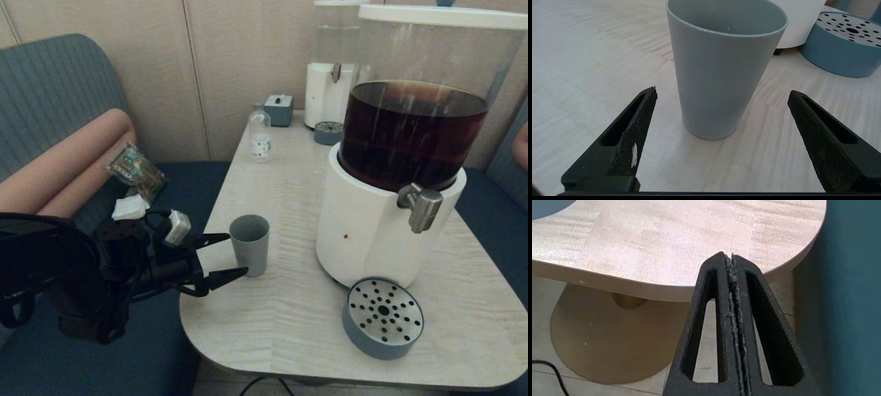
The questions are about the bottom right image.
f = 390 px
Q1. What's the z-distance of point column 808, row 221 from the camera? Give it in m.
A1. 0.348 m

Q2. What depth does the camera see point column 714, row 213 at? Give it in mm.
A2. 337 mm

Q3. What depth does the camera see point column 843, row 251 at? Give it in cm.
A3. 76.0 cm

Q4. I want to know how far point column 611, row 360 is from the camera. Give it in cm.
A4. 99.9 cm

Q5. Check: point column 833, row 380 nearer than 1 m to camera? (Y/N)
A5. Y

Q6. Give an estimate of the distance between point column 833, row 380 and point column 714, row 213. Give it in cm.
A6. 40.6 cm

